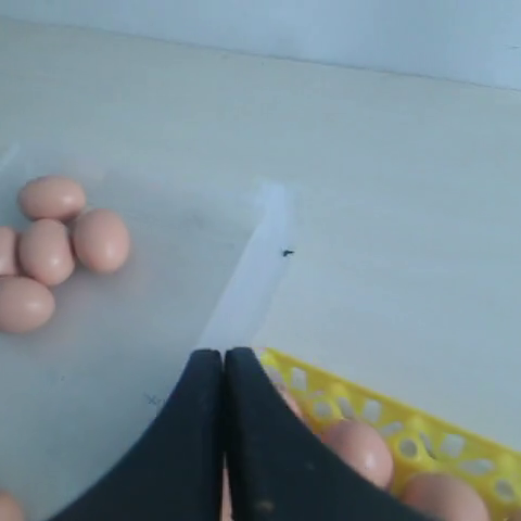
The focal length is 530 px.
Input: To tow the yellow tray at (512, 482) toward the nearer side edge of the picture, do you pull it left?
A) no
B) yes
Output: A)
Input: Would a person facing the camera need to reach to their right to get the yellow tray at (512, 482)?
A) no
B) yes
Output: A)
